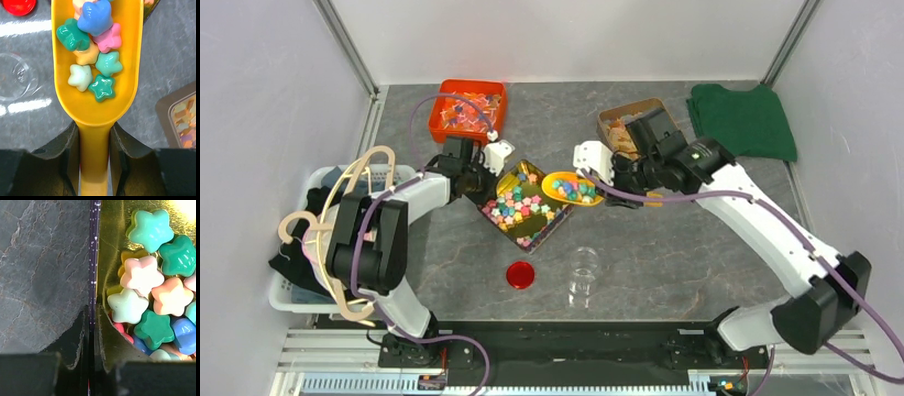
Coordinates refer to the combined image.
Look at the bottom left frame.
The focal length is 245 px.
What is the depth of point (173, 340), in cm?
14.6
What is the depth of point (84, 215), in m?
0.155
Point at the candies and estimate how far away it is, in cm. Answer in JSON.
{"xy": [173, 287], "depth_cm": 13.6}
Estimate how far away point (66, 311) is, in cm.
16.7
